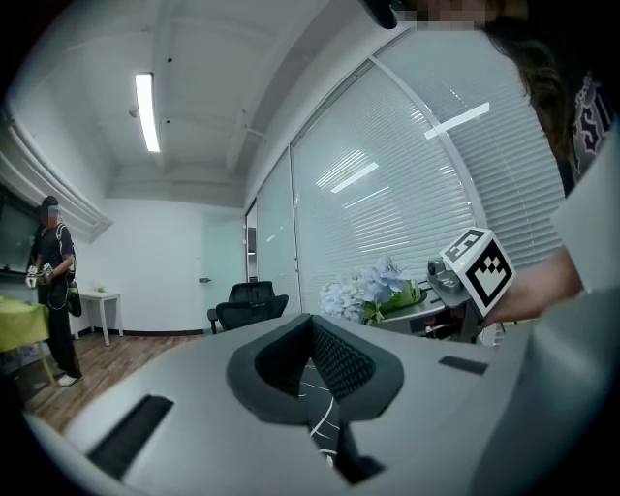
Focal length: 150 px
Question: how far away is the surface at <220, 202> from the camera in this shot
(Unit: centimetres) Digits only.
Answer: 271.2

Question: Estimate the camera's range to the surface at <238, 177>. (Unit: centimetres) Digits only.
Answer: 302.6

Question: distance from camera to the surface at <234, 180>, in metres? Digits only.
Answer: 2.966

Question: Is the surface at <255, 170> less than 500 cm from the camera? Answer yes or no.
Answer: yes

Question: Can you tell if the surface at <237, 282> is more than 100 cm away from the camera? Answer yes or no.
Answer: yes

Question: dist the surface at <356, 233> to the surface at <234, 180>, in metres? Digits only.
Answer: 3.306

